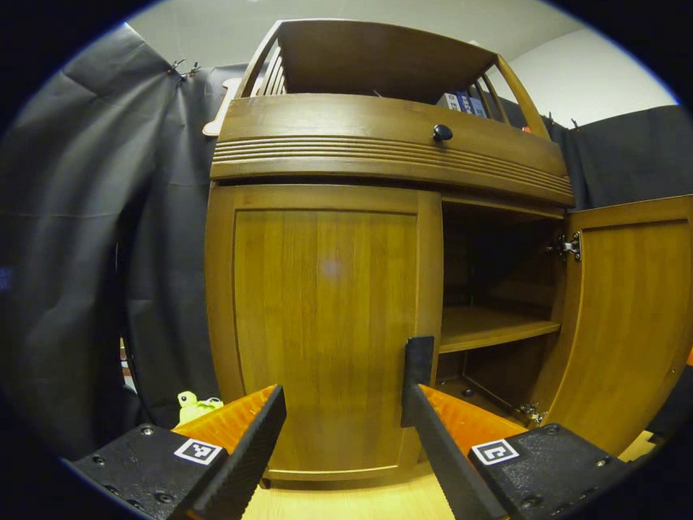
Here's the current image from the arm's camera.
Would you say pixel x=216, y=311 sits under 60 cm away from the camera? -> yep
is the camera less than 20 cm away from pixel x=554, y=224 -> nope
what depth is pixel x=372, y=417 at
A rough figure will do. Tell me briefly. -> About 27 cm.
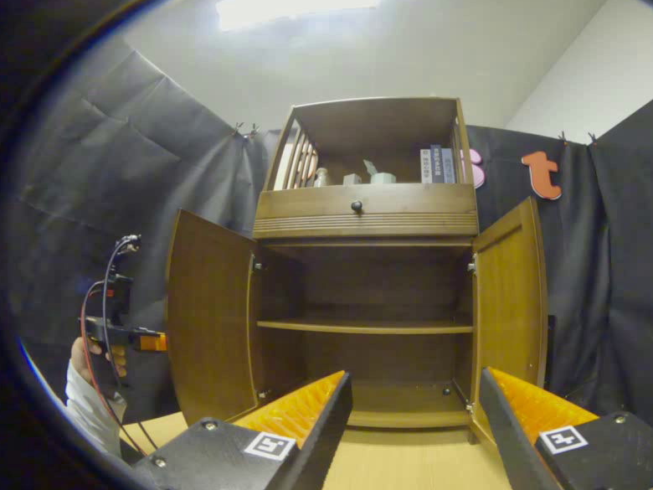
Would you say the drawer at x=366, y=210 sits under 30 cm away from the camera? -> nope
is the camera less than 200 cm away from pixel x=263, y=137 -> yep
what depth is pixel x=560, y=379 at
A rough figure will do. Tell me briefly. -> About 58 cm.
